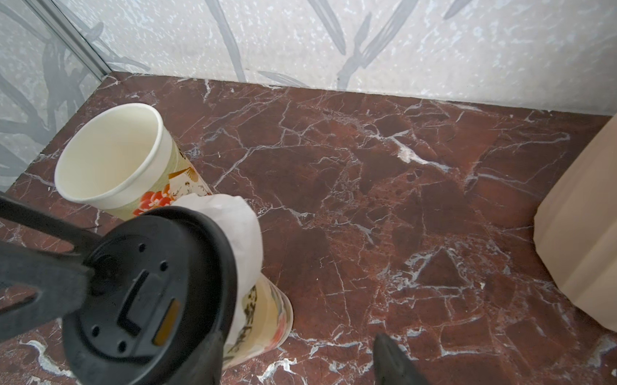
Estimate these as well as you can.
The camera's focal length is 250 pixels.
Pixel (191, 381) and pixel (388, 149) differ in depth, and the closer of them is pixel (191, 381).
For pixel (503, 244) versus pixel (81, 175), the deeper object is pixel (503, 244).
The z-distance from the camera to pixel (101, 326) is 10.3 centimetres.
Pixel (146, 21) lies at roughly 46.0 centimetres from the camera.
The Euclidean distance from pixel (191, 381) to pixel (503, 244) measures 31.7 centimetres.
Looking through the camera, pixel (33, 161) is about 46.3 centimetres away.
